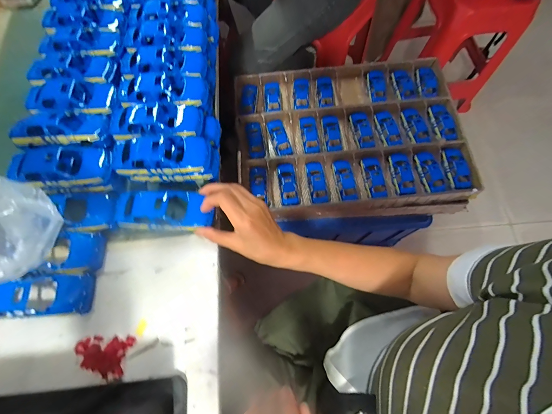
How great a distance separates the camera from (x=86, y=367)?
1.024ft

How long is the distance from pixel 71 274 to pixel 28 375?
12.0 cm

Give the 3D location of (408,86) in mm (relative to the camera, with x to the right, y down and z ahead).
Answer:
(431, -393, 844)

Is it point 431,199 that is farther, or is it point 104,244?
point 431,199

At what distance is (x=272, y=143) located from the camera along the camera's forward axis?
79.3cm

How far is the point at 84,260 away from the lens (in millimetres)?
345

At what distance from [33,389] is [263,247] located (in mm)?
311

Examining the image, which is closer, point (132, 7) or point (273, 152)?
point (132, 7)

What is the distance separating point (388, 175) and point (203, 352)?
652 mm

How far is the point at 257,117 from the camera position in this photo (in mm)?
786

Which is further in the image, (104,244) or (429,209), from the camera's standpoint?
(429,209)

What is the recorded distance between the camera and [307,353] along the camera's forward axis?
1.616 feet

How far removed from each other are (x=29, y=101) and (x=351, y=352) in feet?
2.023

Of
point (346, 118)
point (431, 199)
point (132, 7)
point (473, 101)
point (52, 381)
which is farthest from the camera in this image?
point (473, 101)

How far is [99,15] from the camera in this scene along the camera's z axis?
0.457m

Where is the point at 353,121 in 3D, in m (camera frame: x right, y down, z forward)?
(0.235, -0.258, 0.789)

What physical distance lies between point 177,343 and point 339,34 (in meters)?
1.032

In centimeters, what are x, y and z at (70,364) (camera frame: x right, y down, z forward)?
(-24.9, 19.0, 31.5)

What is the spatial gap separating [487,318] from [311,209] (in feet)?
1.642

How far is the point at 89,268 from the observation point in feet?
1.130

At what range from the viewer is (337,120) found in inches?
30.84

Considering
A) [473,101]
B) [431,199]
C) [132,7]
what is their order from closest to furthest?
1. [132,7]
2. [431,199]
3. [473,101]

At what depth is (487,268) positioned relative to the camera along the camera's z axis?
0.822 ft
